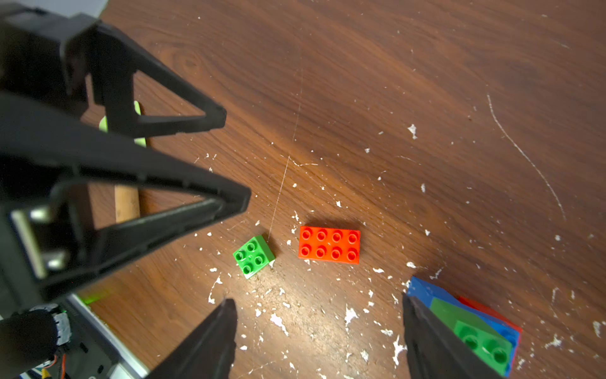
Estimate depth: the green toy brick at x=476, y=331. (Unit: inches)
5.0 in
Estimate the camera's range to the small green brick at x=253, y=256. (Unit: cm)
23.3 cm
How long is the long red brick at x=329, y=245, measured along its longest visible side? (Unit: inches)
2.5 in
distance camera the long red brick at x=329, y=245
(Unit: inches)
8.7 in
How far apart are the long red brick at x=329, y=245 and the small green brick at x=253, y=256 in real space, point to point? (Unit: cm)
8.4 cm
